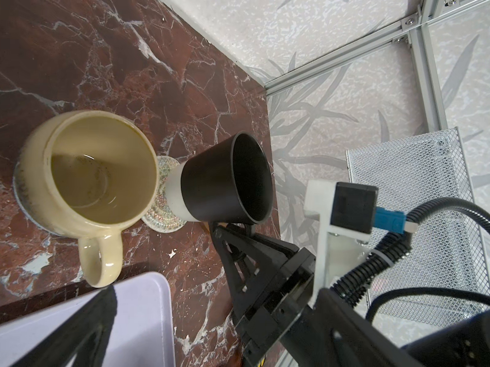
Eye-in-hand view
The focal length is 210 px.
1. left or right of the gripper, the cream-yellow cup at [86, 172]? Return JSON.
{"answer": "left"}
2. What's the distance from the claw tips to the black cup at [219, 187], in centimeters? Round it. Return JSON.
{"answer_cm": 11}
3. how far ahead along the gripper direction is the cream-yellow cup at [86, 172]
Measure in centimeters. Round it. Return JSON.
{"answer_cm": 14}
